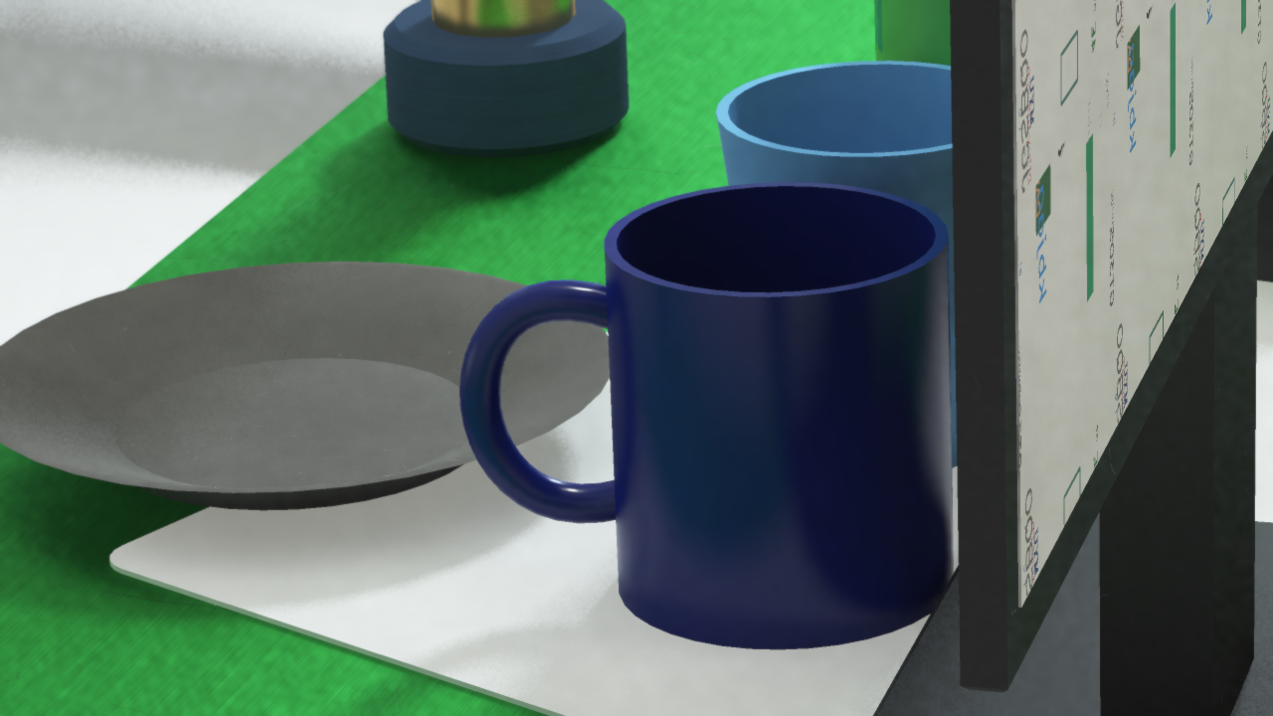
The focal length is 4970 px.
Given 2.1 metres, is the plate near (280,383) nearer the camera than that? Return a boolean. True
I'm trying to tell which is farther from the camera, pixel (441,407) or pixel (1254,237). Pixel (441,407).
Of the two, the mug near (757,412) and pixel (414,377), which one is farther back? Pixel (414,377).
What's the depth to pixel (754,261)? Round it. 1.2 metres.
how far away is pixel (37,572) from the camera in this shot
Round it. 1.2 metres.
